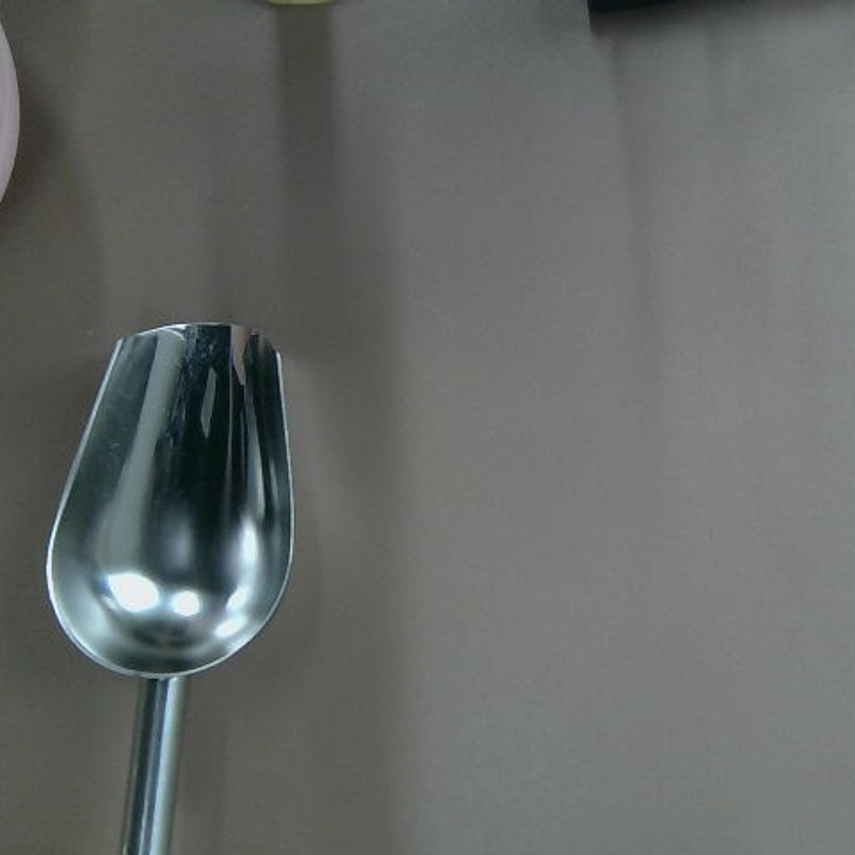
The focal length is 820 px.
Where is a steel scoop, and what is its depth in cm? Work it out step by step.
Pixel: (173, 501)
Endpoints: (47, 550), (270, 618)
Apparent size = sqrt((270 - 47)^2 + (618 - 550)^2) = 233 px
Physical size ≈ 9.1 cm
Distance = focal length * physical size / apparent size = 820 * 9.1 / 233 = 32.0 cm
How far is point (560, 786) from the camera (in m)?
0.367
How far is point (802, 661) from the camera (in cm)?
36.7
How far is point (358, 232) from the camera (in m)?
0.363
